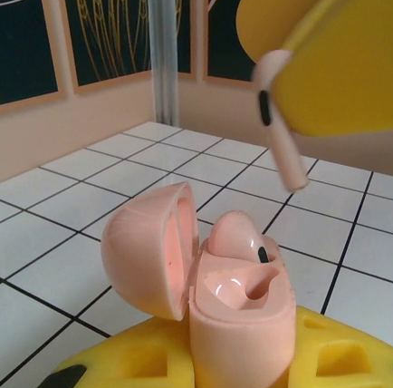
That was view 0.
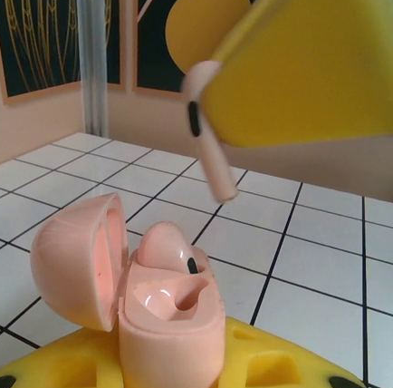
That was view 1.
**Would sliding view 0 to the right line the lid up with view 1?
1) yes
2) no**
2

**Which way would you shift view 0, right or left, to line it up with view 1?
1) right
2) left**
2

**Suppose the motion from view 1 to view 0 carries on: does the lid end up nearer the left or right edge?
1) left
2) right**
2

